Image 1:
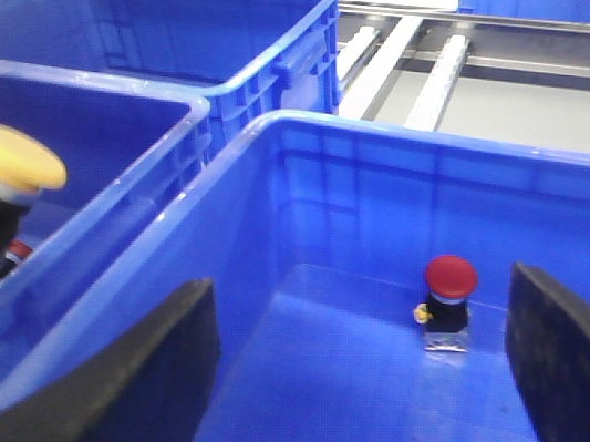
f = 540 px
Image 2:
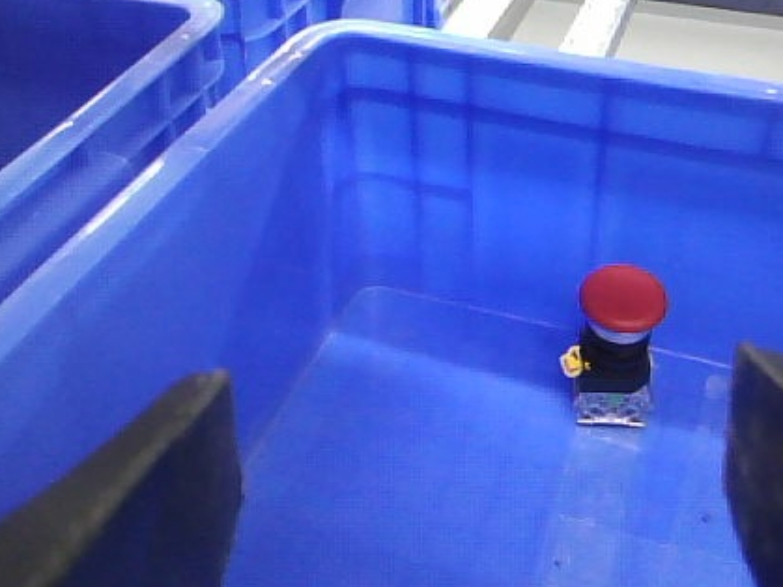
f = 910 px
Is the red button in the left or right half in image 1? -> Right
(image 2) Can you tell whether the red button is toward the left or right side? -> Right
